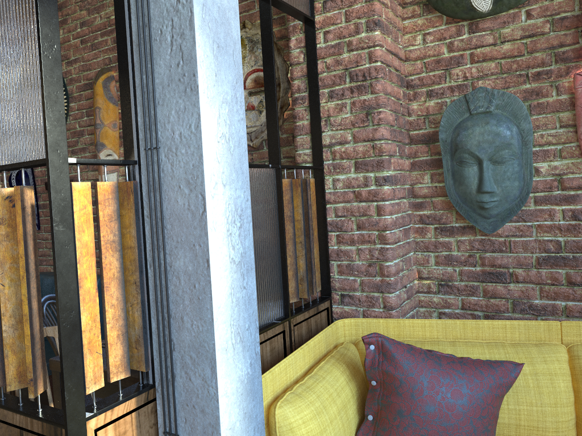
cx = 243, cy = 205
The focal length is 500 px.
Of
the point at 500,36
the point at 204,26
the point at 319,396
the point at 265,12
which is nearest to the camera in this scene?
the point at 204,26

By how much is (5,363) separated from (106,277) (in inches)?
12.6

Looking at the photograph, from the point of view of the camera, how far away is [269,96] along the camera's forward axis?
76.8 inches

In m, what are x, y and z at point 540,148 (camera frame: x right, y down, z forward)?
(1.25, -0.24, 2.11)

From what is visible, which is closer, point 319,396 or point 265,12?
point 319,396

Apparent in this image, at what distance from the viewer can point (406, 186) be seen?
93.7 inches

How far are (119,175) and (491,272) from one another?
243cm

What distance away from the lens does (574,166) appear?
2.04 metres

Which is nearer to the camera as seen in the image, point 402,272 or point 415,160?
point 402,272

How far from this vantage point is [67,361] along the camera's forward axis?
1113 mm

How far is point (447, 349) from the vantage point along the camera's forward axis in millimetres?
1917

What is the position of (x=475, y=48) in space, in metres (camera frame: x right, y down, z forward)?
(1.03, -0.70, 2.23)

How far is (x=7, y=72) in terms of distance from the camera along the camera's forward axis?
120 centimetres

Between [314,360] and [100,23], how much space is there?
9.30ft

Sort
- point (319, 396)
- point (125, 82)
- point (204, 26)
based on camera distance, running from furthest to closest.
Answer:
point (319, 396), point (125, 82), point (204, 26)

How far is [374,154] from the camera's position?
2.15 meters

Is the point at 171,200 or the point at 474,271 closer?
the point at 171,200

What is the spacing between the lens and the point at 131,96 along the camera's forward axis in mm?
1317

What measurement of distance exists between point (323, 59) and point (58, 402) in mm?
1819

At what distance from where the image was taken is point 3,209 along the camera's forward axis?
1.23m

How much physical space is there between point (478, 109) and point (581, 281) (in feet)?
2.69

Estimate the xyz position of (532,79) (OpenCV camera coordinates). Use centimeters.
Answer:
(122, -53, 211)

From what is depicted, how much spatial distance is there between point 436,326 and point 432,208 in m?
0.60
